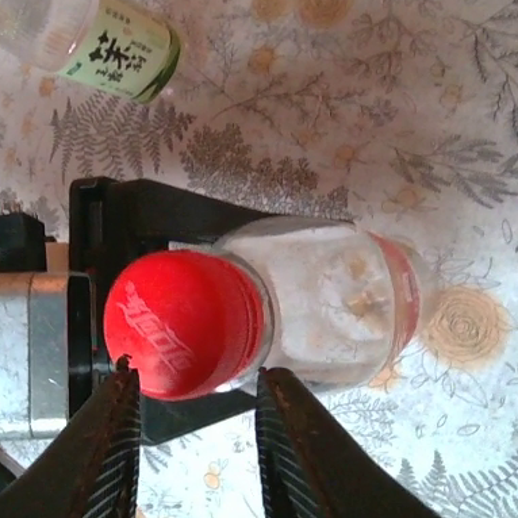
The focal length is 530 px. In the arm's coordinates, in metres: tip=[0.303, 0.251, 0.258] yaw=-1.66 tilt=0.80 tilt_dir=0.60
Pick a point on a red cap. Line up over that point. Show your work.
Red cap: pixel (183, 323)
Spot straight below the gripper: (239, 381)
Offset right in the picture ≈ -0.007 m
Offset up in the picture ≈ 0.012 m
Picture right, in the arm's axes = (cos(yaw), sin(yaw)) = (cos(-1.66), sin(-1.66)) = (-0.089, -0.996)
Picture up, in the arm's axes = (-sin(yaw), cos(yaw)) = (0.996, -0.089)
Move = offset right × picture right + offset up × picture up = -0.007 × (-0.089, -0.996) + 0.012 × (0.996, -0.089) = (0.013, 0.006) m
Goal = tip + move = (0.303, 0.251) + (0.013, 0.006) = (0.316, 0.257) m
Distance to move = √(0.013² + 0.006²) = 0.014 m
Lined up before the move (within 0.02 m)? 0.014 < 0.02, so yes
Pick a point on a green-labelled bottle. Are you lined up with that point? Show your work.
Green-labelled bottle: pixel (50, 12)
Spot straight below the gripper: (239, 381)
Offset right in the picture ≈ -0.156 m
Offset up in the picture ≈ 0.167 m
Picture right, in the arm's axes = (cos(yaw), sin(yaw)) = (cos(-1.66), sin(-1.66)) = (-0.089, -0.996)
Picture up, in the arm's axes = (-sin(yaw), cos(yaw)) = (0.996, -0.089)
Move = offset right × picture right + offset up × picture up = -0.156 × (-0.089, -0.996) + 0.167 × (0.996, -0.089) = (0.180, 0.141) m
Goal = tip + move = (0.303, 0.251) + (0.180, 0.141) = (0.483, 0.392) m
Distance to move = √(0.180² + 0.141²) = 0.229 m
Lined up (within 0.02 m)? 0.229 ≥ 0.02, so no
